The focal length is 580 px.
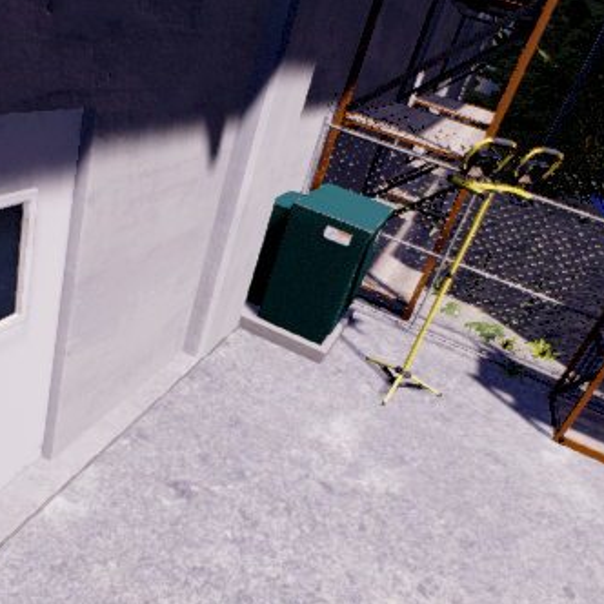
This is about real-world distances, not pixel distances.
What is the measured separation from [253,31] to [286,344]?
3294 mm

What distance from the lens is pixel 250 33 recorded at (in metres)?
4.38

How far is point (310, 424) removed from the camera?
18.0 feet

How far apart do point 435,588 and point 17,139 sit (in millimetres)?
3974

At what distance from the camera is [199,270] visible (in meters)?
5.32

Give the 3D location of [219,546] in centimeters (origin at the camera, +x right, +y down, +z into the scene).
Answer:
(-59, 170, 390)

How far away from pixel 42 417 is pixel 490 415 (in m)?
4.86

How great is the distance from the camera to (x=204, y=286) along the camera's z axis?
546 centimetres

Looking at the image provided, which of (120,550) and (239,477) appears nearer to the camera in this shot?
(120,550)

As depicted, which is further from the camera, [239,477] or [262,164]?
[262,164]

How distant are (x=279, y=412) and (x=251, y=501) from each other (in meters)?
1.23

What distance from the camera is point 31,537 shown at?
3462 millimetres

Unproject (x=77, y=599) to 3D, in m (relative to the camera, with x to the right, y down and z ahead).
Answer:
(-1.33, 1.76, 3.22)

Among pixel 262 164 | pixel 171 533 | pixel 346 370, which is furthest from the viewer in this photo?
pixel 346 370

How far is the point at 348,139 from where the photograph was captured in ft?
30.4

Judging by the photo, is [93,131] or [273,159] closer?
[93,131]

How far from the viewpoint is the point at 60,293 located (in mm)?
3437

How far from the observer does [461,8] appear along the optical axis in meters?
14.7

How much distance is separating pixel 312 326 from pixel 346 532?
2.58 meters

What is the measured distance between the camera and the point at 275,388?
5827mm

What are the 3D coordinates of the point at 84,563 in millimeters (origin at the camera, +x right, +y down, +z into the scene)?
(-1372, 1644, 3438)

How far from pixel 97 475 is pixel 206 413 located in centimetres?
125

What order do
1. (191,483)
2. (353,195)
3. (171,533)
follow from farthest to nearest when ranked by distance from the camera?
(353,195) → (191,483) → (171,533)
